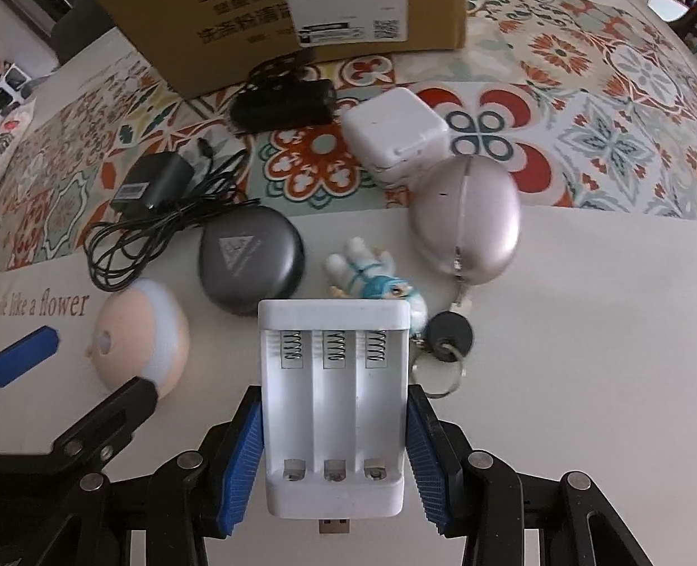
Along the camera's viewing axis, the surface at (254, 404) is 0.097 m out.
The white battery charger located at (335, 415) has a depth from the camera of 0.102 m.
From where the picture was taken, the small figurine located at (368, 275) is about 0.145 m away.
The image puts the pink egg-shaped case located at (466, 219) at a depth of 0.133 m.
